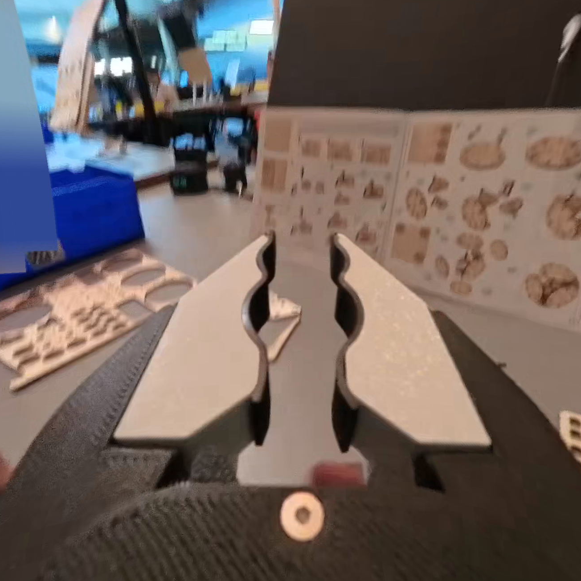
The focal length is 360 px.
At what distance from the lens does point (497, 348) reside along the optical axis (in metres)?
0.277

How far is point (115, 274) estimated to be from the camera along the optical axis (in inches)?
18.49

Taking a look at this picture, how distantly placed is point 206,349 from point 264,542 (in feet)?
0.138

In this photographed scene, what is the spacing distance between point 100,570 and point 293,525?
25 mm

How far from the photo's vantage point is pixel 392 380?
0.245 ft

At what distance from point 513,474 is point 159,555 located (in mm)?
55

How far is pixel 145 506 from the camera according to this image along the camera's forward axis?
5.4 centimetres

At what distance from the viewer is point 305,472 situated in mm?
215

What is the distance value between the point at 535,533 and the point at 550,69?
362 millimetres

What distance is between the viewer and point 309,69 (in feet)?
1.408

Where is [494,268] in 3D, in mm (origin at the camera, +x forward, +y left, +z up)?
(311, -182, 21)

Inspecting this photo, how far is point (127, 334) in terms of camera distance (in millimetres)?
355

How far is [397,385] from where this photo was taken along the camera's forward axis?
0.242 ft

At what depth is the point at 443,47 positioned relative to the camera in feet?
1.073

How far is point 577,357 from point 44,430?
1.051 feet

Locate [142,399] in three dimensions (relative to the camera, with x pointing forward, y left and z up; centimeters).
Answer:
(7.3, 2.8, -2.1)

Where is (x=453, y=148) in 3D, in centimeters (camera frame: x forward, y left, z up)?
(31.6, -15.0, 13.2)
